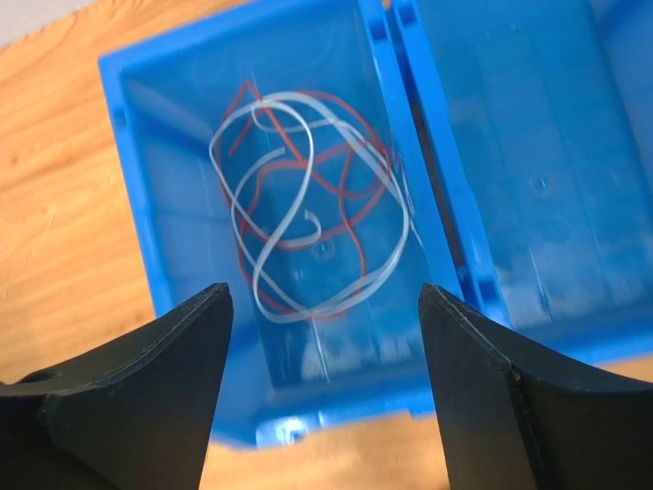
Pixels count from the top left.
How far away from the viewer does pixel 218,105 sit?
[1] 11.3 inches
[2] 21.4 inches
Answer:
1
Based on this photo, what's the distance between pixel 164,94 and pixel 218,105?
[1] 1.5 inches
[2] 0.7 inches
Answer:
1
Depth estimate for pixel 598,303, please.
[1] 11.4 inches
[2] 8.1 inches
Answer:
1
